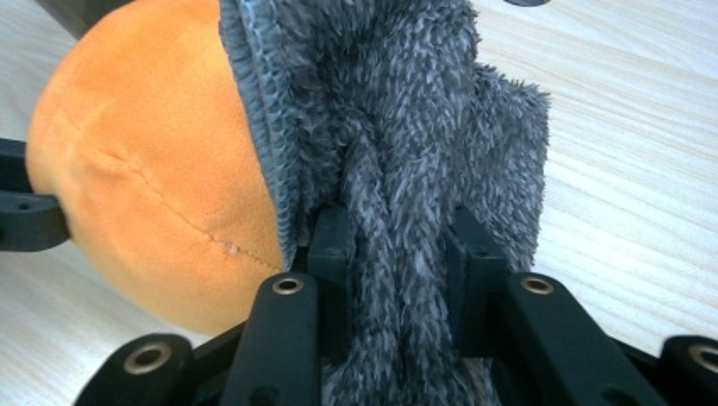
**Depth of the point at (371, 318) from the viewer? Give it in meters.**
Roughly 0.081 meters.

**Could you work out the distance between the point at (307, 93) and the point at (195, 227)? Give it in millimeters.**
42 millimeters

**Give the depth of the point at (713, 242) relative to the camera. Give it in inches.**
7.4 inches or so.

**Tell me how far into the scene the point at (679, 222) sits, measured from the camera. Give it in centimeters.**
That's 19.4 centimeters.

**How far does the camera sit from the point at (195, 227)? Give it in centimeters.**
9.0 centimeters.

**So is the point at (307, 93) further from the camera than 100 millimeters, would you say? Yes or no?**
No

